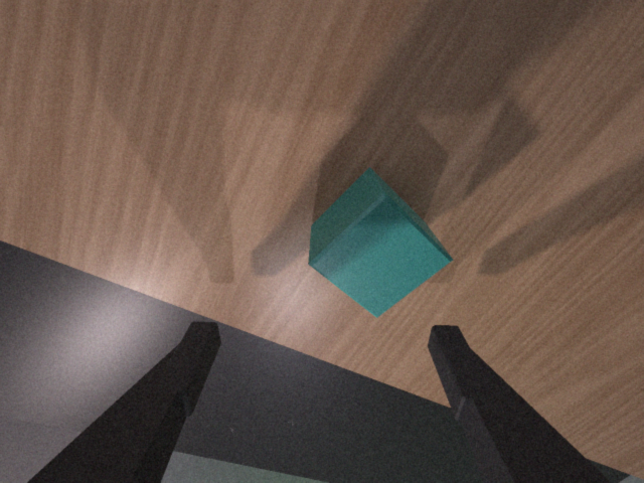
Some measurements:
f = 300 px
Distance of the point at [613, 310] from the lens? (in cm) Roughly is fine. Reply in plain English. -> Somewhere near 12 cm.
Nearer to camera: the point at [572, 408], or the cube near [374, 246]? Reply in plain English. -> Going with the cube near [374, 246].
Depth of the point at [254, 363] from the viewer? (in cm) Roughly is fine. Reply in plain English. -> It's about 13 cm away.
